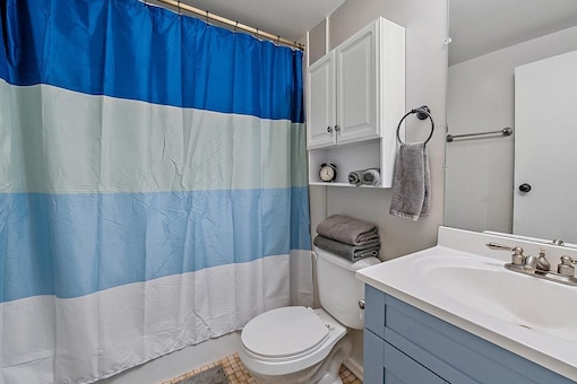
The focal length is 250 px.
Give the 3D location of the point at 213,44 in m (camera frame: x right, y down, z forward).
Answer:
(-0.44, -0.90, 1.56)

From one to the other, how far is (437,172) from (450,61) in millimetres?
459

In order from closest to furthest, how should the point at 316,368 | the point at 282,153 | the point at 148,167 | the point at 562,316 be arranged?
1. the point at 562,316
2. the point at 316,368
3. the point at 148,167
4. the point at 282,153

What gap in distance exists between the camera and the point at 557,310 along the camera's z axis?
64cm

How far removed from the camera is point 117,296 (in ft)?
4.65

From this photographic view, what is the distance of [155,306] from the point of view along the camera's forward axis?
4.95ft

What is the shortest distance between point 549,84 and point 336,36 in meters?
1.19

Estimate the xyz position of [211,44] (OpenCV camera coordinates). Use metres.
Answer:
(-0.45, -0.90, 1.56)

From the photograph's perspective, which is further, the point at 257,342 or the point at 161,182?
the point at 161,182

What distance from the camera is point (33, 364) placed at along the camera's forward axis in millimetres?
1323

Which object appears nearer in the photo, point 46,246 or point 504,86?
point 504,86

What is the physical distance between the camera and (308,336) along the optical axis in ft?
4.01

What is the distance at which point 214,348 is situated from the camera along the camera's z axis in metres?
1.70

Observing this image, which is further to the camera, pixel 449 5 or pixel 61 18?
pixel 61 18

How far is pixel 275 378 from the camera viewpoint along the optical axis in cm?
111

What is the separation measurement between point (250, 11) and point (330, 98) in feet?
2.70

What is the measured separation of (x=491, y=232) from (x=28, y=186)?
78.4 inches

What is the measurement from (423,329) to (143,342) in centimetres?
149

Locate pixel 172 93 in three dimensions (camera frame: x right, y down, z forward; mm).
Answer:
(-639, -565, 1484)

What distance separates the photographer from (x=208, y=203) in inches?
63.3

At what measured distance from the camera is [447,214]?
1.00 m

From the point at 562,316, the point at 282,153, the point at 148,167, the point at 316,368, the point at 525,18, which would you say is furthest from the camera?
the point at 282,153

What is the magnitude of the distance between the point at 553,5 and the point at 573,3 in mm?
49
